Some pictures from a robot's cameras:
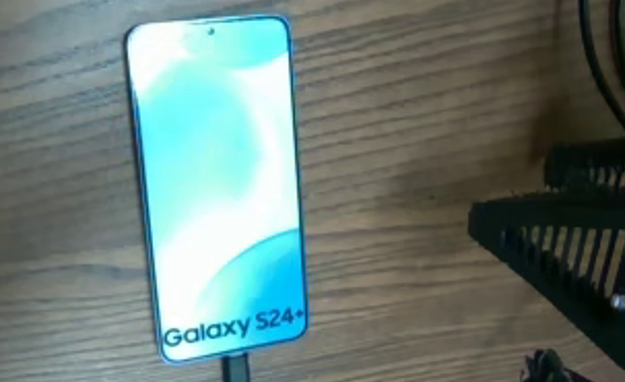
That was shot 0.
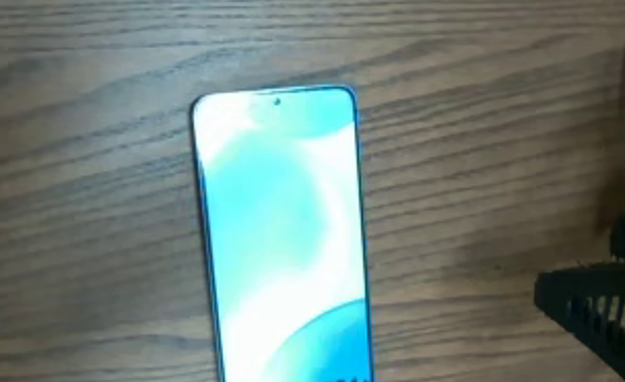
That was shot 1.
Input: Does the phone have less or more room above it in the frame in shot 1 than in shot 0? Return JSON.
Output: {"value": "more"}
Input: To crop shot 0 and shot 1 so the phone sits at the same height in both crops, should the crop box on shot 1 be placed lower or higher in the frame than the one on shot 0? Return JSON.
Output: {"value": "lower"}
